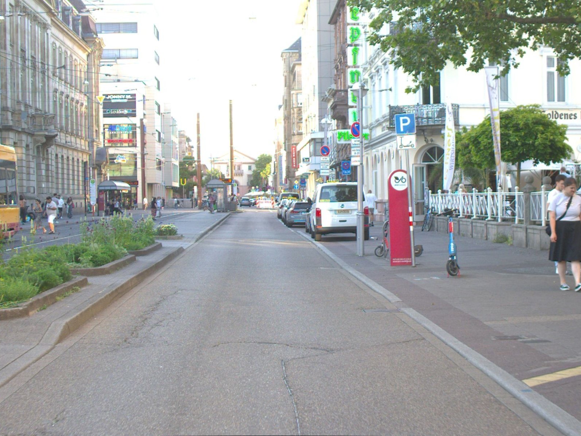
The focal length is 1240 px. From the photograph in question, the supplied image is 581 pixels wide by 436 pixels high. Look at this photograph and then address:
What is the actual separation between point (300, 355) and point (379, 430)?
4.00 metres

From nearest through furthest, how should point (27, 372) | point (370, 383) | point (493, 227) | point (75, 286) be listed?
point (370, 383) < point (27, 372) < point (75, 286) < point (493, 227)

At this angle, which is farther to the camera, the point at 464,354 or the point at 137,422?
the point at 464,354

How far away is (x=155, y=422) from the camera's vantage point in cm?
865

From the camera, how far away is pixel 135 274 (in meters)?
22.7

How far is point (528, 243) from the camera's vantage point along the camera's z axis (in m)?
33.2

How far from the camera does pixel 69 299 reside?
1660 cm

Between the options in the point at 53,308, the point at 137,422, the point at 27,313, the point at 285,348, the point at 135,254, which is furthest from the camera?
the point at 135,254

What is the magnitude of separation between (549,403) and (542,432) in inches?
50.4

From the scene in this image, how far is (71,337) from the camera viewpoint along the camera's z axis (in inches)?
522

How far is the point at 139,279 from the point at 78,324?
7.56 metres

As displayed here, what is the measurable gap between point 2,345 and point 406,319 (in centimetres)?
550

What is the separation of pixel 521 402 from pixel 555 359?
2573 mm

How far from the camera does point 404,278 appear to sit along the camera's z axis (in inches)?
937

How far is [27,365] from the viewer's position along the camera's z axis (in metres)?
11.5

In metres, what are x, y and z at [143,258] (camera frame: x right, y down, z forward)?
(-3.12, 0.85, 26.35)

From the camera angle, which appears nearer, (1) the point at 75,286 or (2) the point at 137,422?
(2) the point at 137,422

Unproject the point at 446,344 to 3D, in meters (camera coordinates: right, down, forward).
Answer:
(1.67, 1.35, 13.40)

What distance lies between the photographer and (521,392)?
9.97m

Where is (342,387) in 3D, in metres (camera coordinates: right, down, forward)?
(0.42, 1.37, 10.11)

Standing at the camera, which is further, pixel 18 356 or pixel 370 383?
pixel 18 356

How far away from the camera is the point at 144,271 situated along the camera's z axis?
23.8 m

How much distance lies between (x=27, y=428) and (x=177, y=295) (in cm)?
1147
